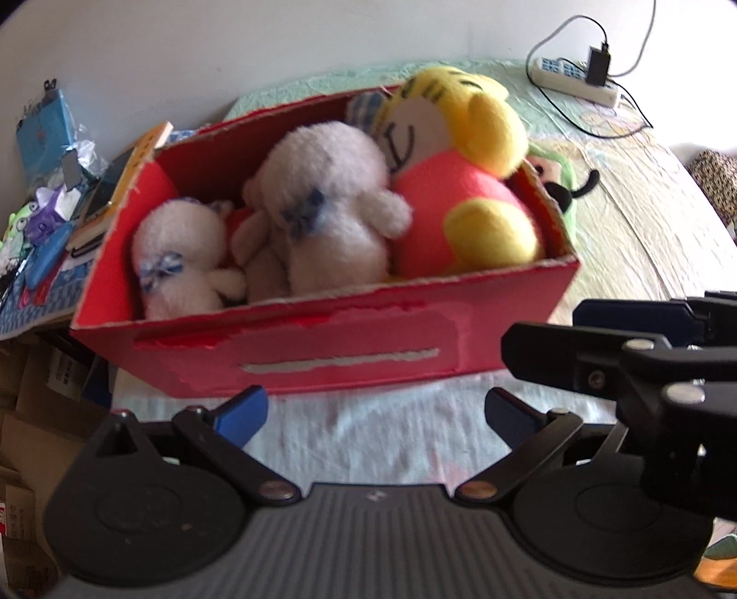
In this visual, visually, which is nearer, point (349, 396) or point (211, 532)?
point (211, 532)

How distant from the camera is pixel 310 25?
1.516 feet

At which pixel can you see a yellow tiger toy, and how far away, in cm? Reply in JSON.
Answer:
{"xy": [460, 184], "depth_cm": 16.4}

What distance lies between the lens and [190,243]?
0.21 metres

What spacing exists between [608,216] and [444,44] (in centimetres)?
46.9

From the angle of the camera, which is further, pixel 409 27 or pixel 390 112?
pixel 409 27

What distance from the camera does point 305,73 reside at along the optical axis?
552 mm

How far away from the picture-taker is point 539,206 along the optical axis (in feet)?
0.52

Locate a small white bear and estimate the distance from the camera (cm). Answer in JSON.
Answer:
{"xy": [178, 263], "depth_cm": 20.3}

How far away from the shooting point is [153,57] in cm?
44.0

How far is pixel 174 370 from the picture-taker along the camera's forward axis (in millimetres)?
200

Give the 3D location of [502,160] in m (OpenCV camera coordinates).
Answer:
(0.064, -0.076, 0.160)

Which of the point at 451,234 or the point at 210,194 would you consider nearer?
the point at 451,234

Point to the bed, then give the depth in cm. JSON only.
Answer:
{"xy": [645, 220], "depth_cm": 30.0}

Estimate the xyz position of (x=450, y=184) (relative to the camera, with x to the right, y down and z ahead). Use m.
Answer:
(0.036, -0.063, 0.168)

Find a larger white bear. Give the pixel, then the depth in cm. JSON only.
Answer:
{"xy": [331, 220], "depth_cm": 17.1}

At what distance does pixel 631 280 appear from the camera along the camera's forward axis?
267mm

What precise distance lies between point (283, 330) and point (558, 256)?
0.14 m

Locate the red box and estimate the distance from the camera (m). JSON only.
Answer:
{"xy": [350, 349], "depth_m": 0.184}

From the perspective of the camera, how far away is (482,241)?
0.433ft

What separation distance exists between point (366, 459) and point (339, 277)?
0.441 ft

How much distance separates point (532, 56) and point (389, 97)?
555 mm
